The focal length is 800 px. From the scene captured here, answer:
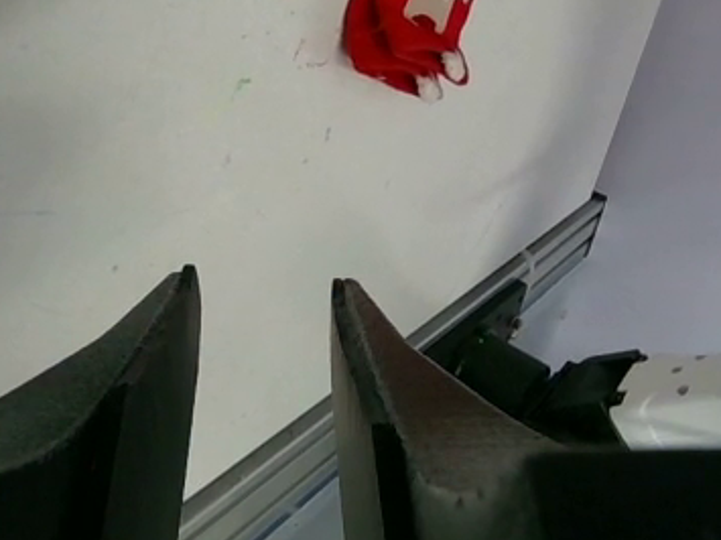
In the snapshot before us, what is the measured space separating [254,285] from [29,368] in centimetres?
11.4

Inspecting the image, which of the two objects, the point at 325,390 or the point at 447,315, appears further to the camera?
the point at 447,315

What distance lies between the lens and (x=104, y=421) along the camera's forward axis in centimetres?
8.0

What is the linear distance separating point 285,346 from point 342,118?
0.121m

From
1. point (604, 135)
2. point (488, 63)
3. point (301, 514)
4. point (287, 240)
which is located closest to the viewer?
point (287, 240)

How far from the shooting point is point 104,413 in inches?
3.22

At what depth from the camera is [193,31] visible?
0.811 ft

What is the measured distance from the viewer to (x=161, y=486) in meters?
0.101

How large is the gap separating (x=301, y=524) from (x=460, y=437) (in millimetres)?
469

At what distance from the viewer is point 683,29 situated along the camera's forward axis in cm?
70.8

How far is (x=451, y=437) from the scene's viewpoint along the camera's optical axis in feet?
0.256

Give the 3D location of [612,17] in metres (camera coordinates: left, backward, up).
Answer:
(-0.186, -0.587, 0.187)

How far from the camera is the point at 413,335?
21.79 inches

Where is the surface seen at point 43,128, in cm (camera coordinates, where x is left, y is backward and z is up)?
(9.0, -21.7, 4.0)

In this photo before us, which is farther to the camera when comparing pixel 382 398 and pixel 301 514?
pixel 301 514

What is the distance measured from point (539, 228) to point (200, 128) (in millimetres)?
456

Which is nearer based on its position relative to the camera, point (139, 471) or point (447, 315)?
point (139, 471)

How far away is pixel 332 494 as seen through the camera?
0.540 metres

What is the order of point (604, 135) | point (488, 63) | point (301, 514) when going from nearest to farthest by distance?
1. point (488, 63)
2. point (301, 514)
3. point (604, 135)

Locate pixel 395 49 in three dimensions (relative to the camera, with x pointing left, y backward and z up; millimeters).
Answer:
(-14, -316, 89)

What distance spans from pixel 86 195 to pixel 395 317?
288 millimetres

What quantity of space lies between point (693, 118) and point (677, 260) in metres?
0.143

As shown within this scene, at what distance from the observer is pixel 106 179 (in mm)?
247
